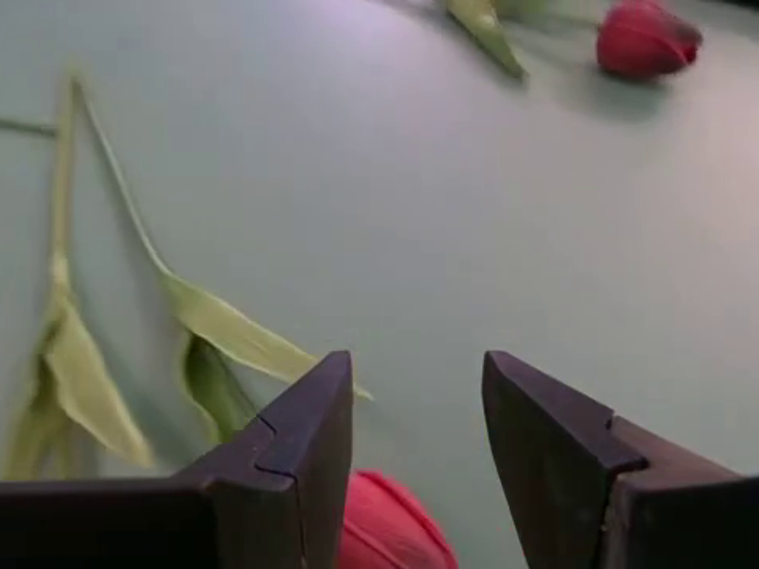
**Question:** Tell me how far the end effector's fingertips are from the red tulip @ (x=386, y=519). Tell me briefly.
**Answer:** roughly 6.3cm

